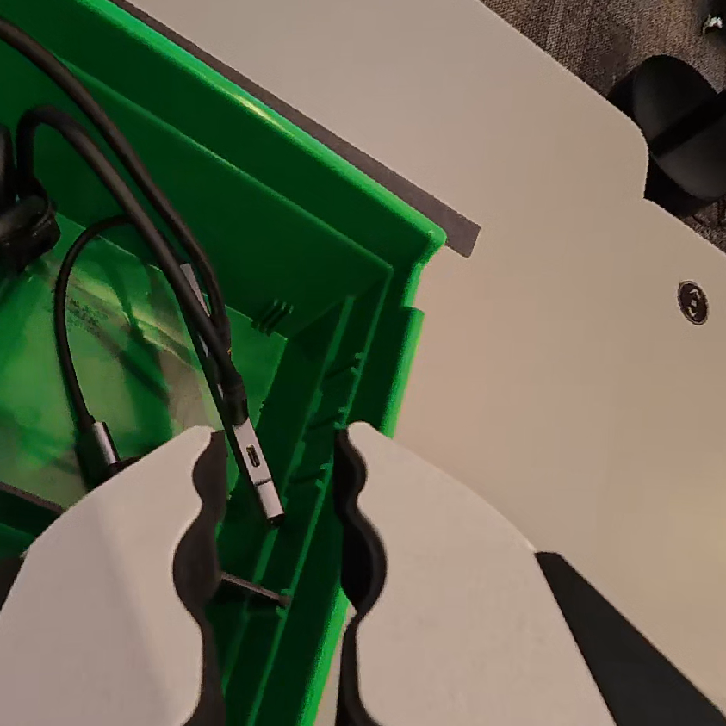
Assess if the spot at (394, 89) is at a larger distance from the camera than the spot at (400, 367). yep
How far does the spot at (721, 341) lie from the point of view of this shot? 583mm
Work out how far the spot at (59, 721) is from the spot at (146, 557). 27mm
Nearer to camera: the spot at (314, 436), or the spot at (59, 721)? the spot at (59, 721)
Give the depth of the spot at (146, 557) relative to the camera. 89mm
